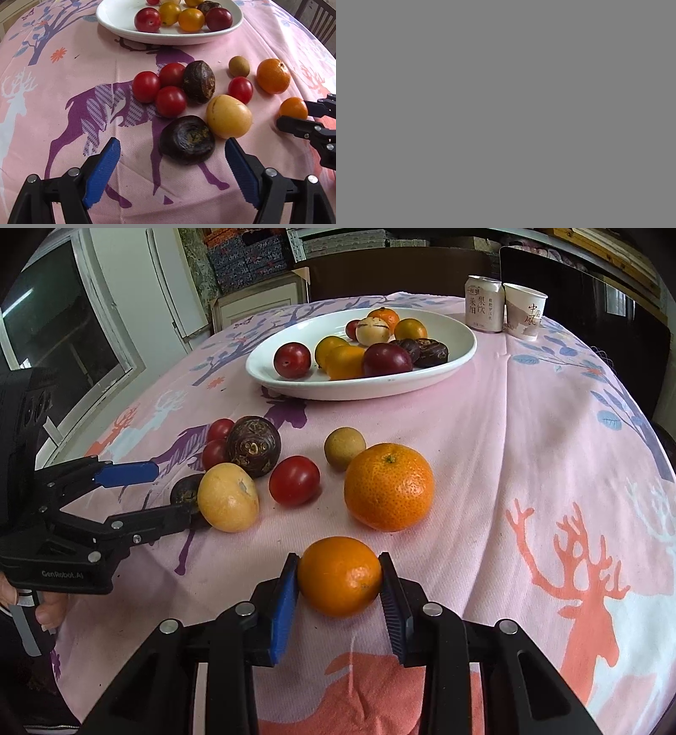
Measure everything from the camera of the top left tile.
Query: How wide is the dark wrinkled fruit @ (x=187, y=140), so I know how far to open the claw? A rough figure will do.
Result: 0.04 m
